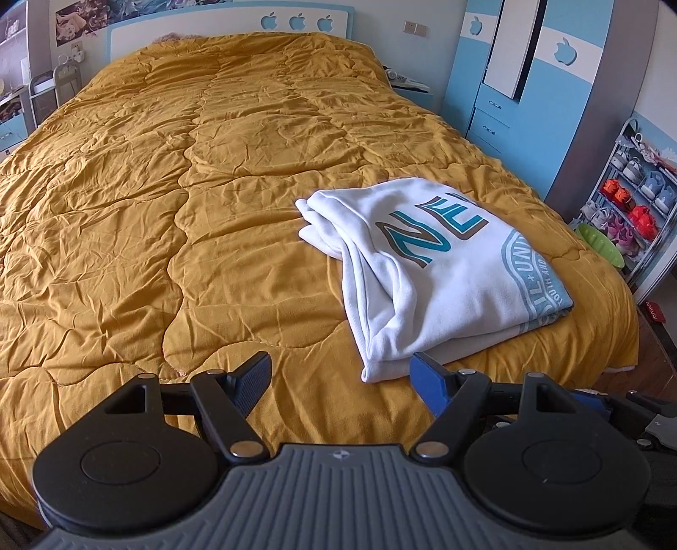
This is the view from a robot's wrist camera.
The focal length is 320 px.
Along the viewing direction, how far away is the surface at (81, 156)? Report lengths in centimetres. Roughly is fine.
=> 50 cm, roughly.
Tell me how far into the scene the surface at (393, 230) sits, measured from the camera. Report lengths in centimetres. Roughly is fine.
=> I'd say 33 cm.
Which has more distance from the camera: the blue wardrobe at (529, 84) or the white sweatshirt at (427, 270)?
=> That's the blue wardrobe.
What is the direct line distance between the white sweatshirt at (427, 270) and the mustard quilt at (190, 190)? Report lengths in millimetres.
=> I get 386 mm.
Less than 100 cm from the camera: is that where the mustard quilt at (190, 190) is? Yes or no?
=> Yes
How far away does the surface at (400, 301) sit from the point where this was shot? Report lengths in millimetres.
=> Somewhere near 255 mm.
